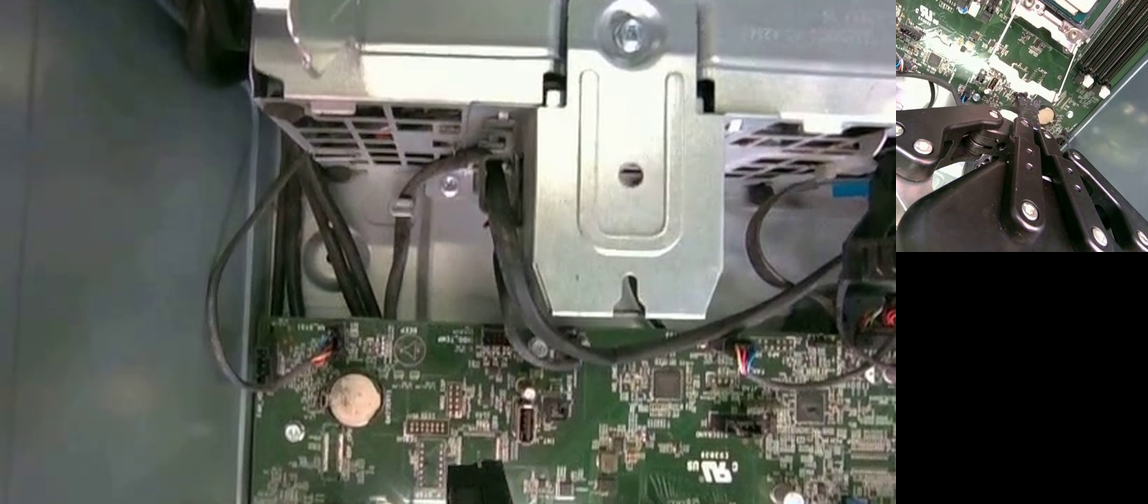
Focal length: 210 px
depth from camera for the cpu cover @ (x=1018, y=80)
Answer:
Around 0.157 metres.
So how far away from us is the surface at (x=1065, y=199) in this picture?
Answer:
Close to 0.082 metres.
Is it the surface at (x=1024, y=48) or the surface at (x=1076, y=123) that's closer to the camera?
Answer:
The surface at (x=1024, y=48).
How much distance separates the camera from the surface at (x=1075, y=225)?
Answer:
It's 0.071 metres away.
Straight-line distance, the cpu cover @ (x=1018, y=80) to the surface at (x=1076, y=123)?
Answer:
Roughly 0.105 metres in a straight line.
What is the distance between the camera and the surface at (x=977, y=76)?
Answer:
Estimated at 0.201 metres.
What's the depth of the surface at (x=1016, y=201) in this frame?
Answer:
Estimated at 0.063 metres.
